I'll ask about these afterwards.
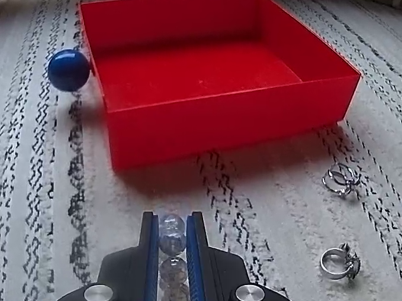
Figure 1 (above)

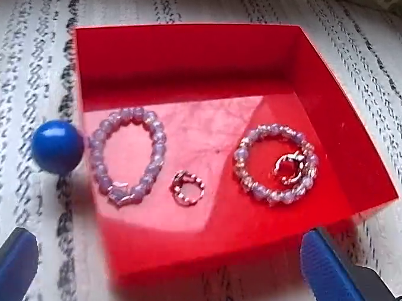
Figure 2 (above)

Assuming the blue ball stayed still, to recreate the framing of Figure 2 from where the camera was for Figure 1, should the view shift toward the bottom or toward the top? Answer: toward the top
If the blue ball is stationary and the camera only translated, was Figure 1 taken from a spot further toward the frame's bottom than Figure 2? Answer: yes
